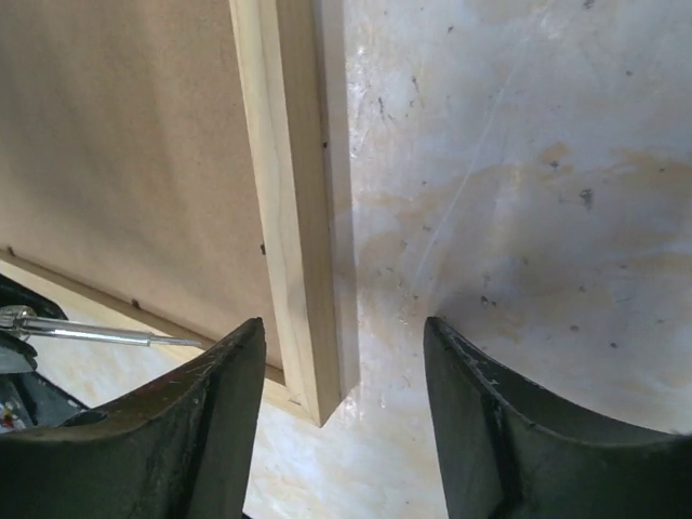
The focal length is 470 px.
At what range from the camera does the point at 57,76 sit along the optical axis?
0.192 metres

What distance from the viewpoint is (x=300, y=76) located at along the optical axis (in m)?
0.129

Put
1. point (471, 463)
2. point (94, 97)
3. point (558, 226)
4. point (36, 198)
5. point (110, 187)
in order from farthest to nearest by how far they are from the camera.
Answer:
point (36, 198) → point (110, 187) → point (94, 97) → point (558, 226) → point (471, 463)

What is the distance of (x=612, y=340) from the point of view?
0.391ft

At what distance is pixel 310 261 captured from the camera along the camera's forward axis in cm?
15.4

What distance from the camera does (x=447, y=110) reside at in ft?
0.383

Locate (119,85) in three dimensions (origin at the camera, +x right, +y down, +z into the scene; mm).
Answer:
(-84, -65, 176)

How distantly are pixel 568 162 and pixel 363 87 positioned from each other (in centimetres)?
5.6

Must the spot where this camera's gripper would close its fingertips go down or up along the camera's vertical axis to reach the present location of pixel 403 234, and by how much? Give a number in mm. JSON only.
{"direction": "up", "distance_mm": 29}

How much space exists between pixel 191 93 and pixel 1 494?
144 millimetres

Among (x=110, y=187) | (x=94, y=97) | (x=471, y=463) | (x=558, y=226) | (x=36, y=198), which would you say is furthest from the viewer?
(x=36, y=198)

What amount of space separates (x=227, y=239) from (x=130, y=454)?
0.432ft

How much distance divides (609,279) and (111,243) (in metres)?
0.214

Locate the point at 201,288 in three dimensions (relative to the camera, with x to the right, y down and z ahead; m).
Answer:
(-0.064, 0.013, 0.208)

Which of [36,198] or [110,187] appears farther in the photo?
[36,198]

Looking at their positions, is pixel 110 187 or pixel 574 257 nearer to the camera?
pixel 574 257

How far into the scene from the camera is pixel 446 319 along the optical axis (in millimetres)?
146

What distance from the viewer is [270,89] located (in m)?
0.128

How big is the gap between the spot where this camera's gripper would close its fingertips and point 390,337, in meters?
0.021

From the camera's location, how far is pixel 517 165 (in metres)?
0.113

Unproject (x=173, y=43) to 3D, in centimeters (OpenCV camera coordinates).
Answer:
(-5.7, -7.1, 15.5)

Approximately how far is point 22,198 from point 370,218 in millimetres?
220

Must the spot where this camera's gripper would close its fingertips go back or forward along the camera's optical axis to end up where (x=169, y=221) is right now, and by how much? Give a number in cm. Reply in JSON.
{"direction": "forward", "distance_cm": 4.9}

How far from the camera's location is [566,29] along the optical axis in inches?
3.76

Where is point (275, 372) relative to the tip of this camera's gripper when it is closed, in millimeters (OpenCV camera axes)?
(-29, 25, 46)

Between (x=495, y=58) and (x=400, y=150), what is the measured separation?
3.4 centimetres

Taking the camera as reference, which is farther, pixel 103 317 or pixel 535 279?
pixel 103 317
